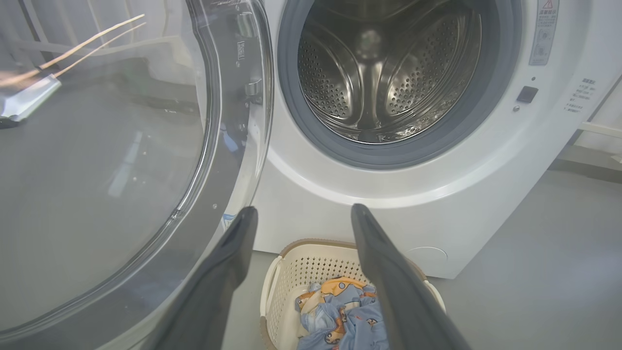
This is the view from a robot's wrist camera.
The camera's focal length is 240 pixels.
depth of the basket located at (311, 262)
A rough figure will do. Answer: Approx. 20 inches
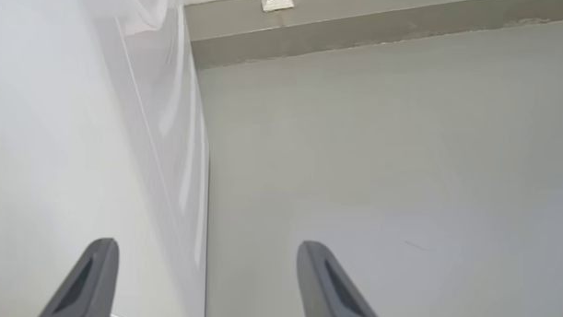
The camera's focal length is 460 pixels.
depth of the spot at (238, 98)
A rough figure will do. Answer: Approx. 37 inches
